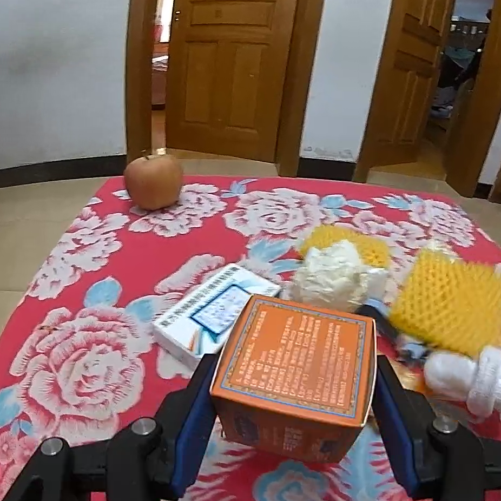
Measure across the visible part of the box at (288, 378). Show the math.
True span ≈ 4.8 cm
Edge pixels: (218, 364), (372, 396)
Span in the image = sqrt((372 - 218)^2 + (396 - 364)^2) = 157 px
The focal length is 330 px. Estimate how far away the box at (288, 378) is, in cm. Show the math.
Depth = focal length * true span / span in the image = 330 * 4.8 / 157 = 10.1 cm
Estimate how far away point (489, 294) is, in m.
0.211
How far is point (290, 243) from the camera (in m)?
0.334
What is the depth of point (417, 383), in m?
0.203
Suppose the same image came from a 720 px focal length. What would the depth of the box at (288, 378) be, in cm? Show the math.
Depth = focal length * true span / span in the image = 720 * 4.8 / 157 = 22.0 cm
